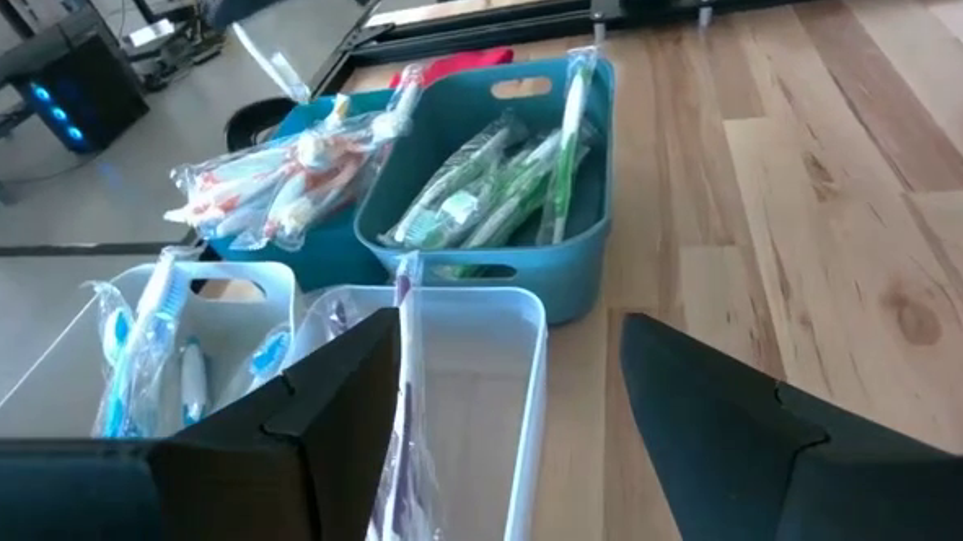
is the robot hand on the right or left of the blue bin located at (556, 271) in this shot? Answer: Left
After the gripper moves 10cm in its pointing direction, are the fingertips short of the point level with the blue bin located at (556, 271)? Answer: Yes
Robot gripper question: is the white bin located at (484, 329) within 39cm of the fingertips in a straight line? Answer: Yes
